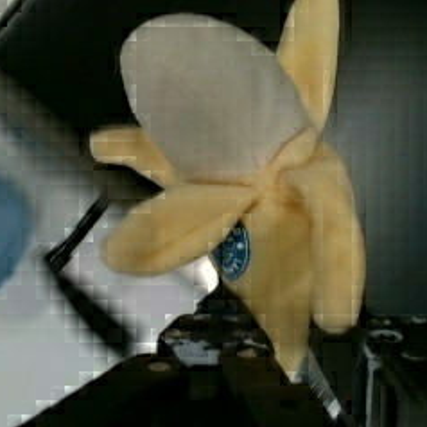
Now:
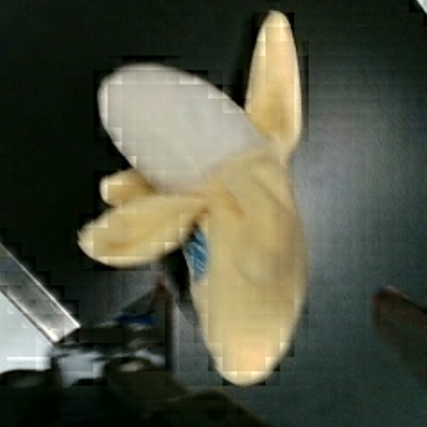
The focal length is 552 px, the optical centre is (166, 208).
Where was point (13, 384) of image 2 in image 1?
on the gripper
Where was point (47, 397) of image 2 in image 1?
on the gripper
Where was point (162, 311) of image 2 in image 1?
on the gripper
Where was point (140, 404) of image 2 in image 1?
on the gripper
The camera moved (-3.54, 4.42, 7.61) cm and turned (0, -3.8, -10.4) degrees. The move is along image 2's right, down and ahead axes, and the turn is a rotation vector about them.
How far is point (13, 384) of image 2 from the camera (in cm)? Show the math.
Same point in image 1: it moves with the camera, so can't triangulate
Estimated depth ≈ 10.0 cm
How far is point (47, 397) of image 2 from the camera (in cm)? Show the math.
Same point in image 1: it moves with the camera, so can't triangulate
Estimated depth ≈ 10.0 cm
